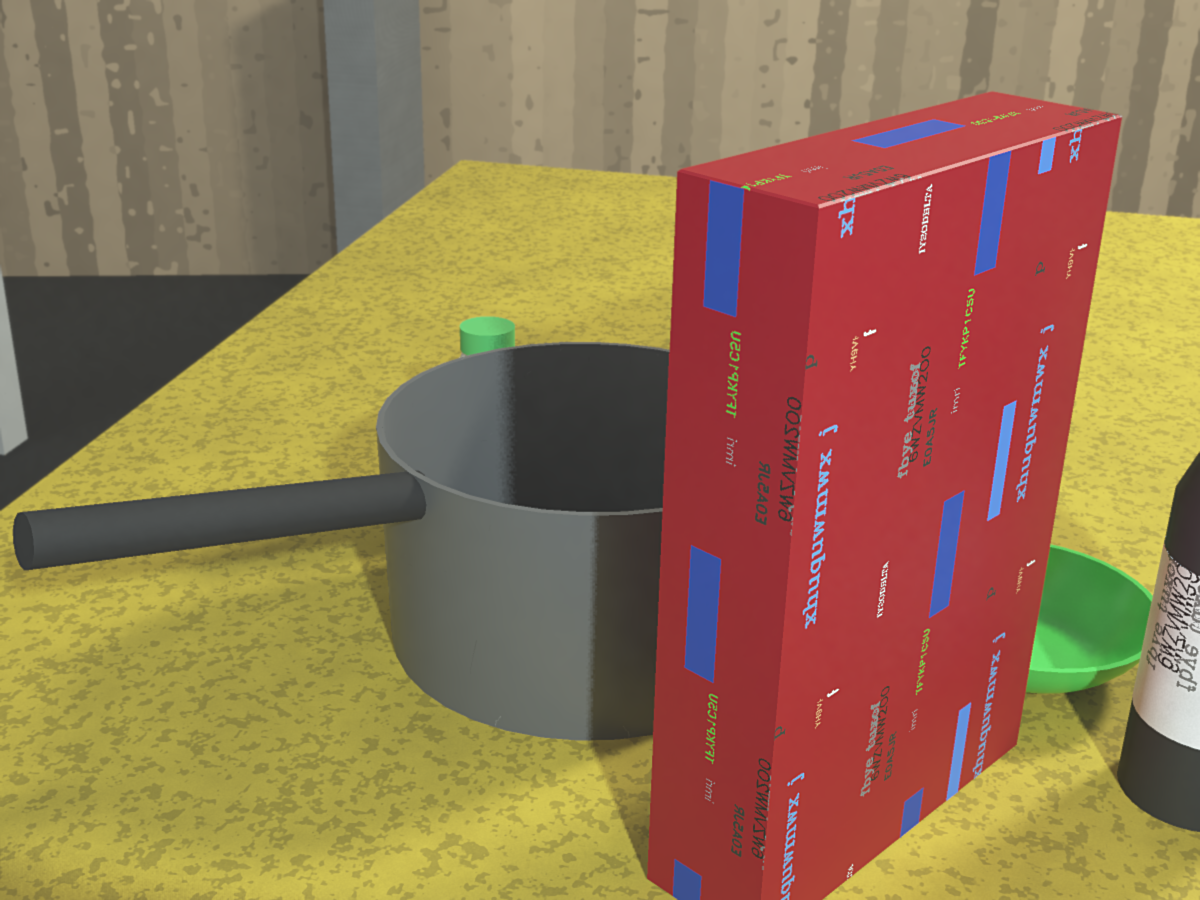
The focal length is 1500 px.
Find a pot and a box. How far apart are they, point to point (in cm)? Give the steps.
Pot: at (463, 562), depth ~ 64.5 cm
Box: at (861, 478), depth ~ 49.8 cm
Offset across the image ~ 15.1 cm
Depth offset = 64.5 - 49.8 = 14.7 cm
Straight-line distance = sqrt(offset across the image**2 + depth offset**2) = sqrt(15.1**2 + 14.7**2) = 21.1 cm
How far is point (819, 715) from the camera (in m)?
0.529
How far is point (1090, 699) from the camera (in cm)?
70.6
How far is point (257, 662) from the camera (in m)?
0.720
